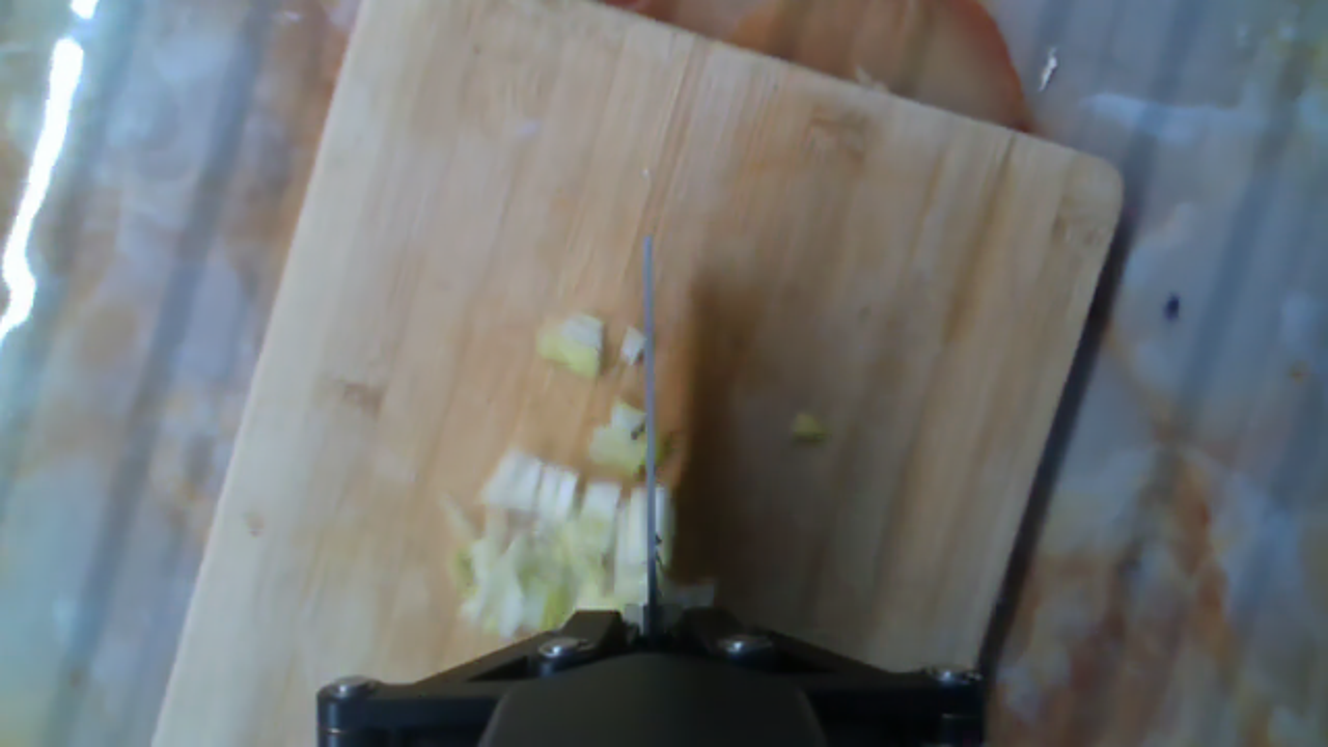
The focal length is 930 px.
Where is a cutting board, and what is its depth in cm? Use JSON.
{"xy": [882, 235], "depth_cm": 28.3}
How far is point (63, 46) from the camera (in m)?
0.293
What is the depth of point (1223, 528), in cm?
30.8
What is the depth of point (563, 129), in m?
0.279
